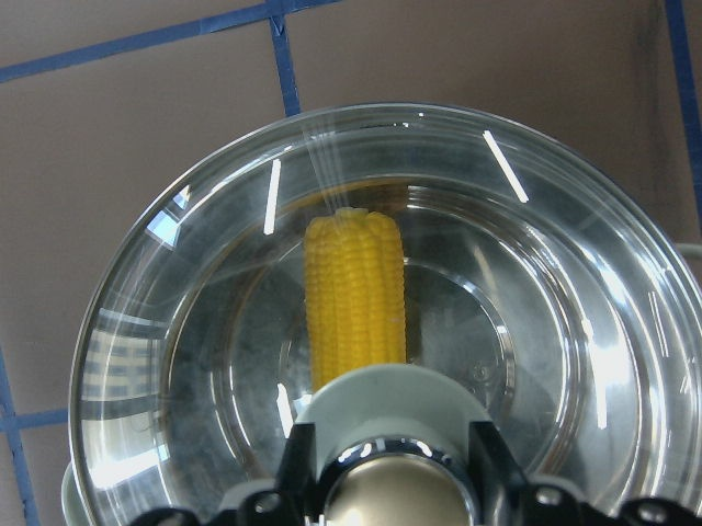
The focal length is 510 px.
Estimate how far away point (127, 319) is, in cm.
20.2
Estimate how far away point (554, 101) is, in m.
0.312
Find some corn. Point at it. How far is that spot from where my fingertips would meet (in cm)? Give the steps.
Where the fingertips would meet: pixel (392, 450), depth ≈ 16.0 cm
Corn: pixel (354, 296), depth ≈ 23.4 cm
Forward = object depth − fingertip depth = 23.4 − 16.0 = 7.4 cm
Right of the fingertips ≈ -1.2 cm
Down from the fingertips ≈ -4.3 cm
Distance = √(forward² + right² + down²) = √(7.4² + (-1.2)² + (-4.3)²) = 8.6 cm
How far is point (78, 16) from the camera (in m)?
0.332
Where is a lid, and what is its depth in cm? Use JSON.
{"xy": [197, 329], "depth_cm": 23.1}
